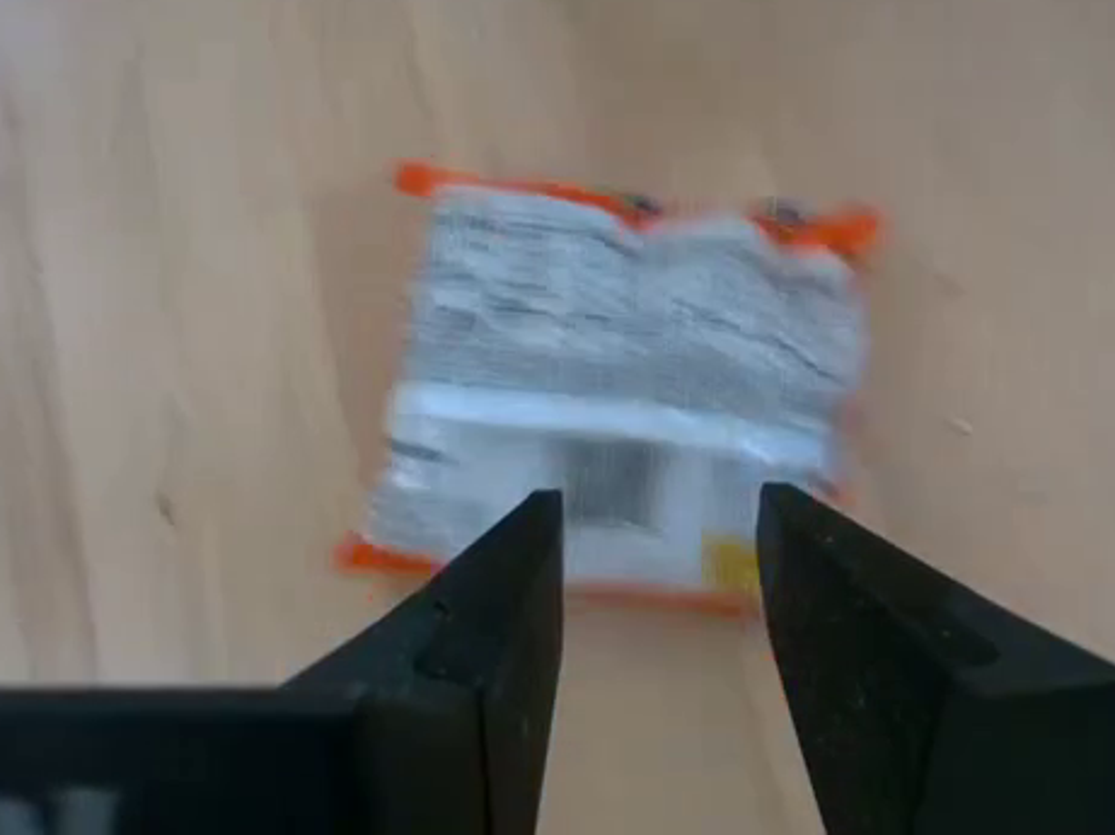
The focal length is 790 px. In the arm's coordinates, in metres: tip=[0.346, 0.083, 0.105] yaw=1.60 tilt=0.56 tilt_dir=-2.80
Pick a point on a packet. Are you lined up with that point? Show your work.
Packet: at (634, 376)
Where the gripper would land: (691, 531)
Error right in the image ~ -0.014 m
Error up in the image ~ 0.038 m
Image right, in the arm's axes = (cos(yaw), sin(yaw)) = (cos(1.60), sin(1.60)) = (-0.029, 1.000)
Image up, in the arm's axes = (-sin(yaw), cos(yaw)) = (-1.000, -0.029)
Move = error right * image right + error up * image up = -0.014 * (-0.029, 1.000) + 0.038 * (-1.000, -0.029) = (-0.038, -0.015) m
Target = tip + move = (0.346, 0.083) + (-0.038, -0.015) = (0.308, 0.068) m
Length of the move = sqrt((-0.038)**2 + (-0.015)**2) = 0.041 m
Lined up (within 0.02 m)? 0.041 >= 0.02, so no
